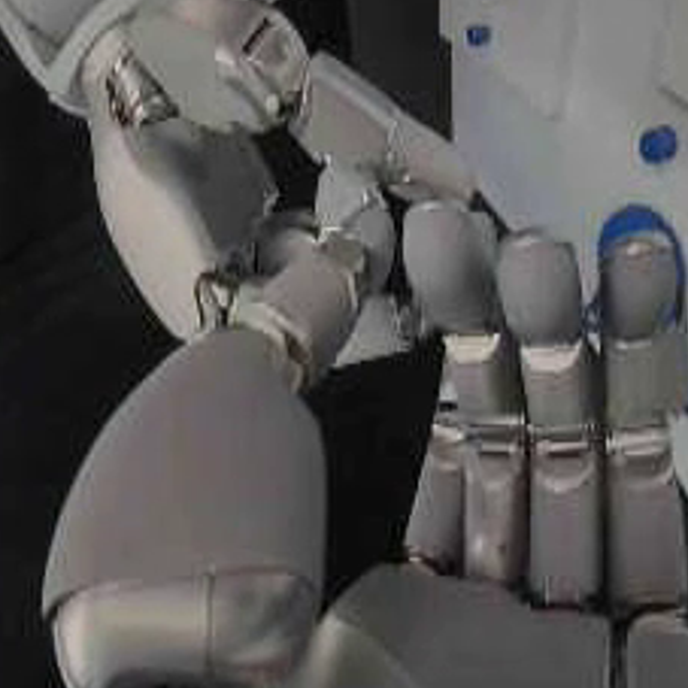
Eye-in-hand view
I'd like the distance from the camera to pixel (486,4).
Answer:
241 millimeters
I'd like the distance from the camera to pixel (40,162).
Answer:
1280 millimeters
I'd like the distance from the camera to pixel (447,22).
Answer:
303 millimeters
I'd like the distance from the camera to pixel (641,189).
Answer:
182 millimeters
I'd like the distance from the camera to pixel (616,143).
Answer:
188 millimeters
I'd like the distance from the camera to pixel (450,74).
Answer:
376 millimeters
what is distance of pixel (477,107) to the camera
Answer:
332 millimeters
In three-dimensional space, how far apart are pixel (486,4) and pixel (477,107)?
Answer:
96 millimeters
